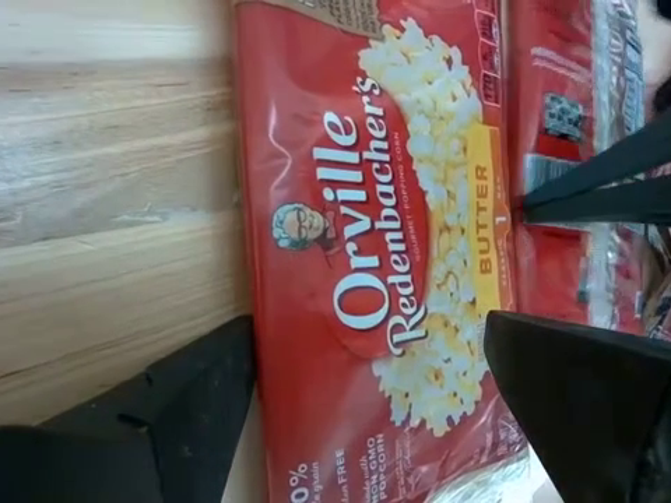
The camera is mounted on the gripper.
- what correction lines the end effector up with the popcorn bag at (369,74)? horizontal and vertical
- Right: 0.1 inches, then up: 2.4 inches.
- What is the distance between the camera and the popcorn bag at (369,74)?
- 4.9 inches.
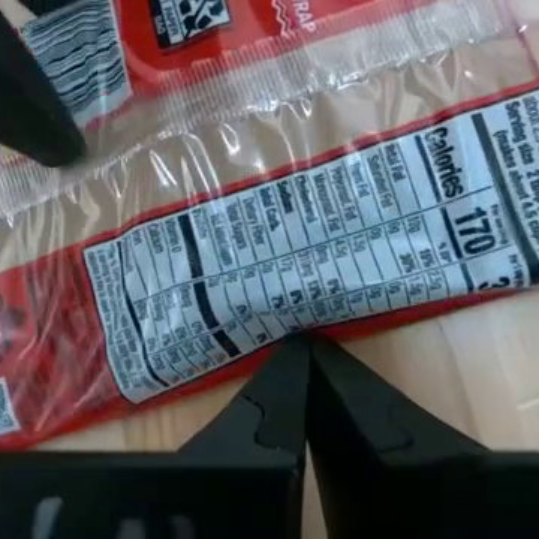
- what correction lines the end effector up with the popcorn bag at (375,163)? horizontal and vertical
- Right: 0.5 inches, then up: 1.6 inches.
- What is the distance between the camera and the popcorn bag at (375,163)?
- 3.9 inches.
